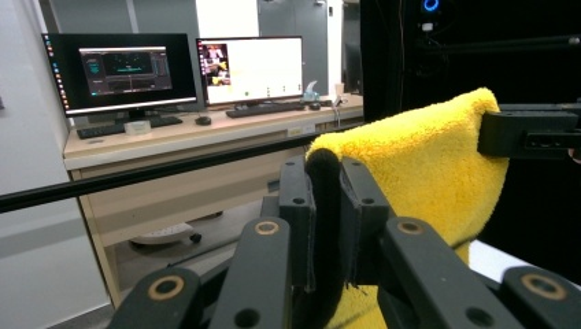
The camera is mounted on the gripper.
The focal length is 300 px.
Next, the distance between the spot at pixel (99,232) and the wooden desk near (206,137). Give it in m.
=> Around 0.58 metres.
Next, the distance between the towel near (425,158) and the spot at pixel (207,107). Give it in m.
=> Around 1.65 metres.
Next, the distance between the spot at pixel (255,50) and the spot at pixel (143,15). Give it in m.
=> Around 0.63 metres.
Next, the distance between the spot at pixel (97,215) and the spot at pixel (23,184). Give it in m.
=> Around 0.27 metres.
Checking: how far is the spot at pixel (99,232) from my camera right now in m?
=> Around 1.21 metres.
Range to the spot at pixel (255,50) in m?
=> Around 1.67 metres.
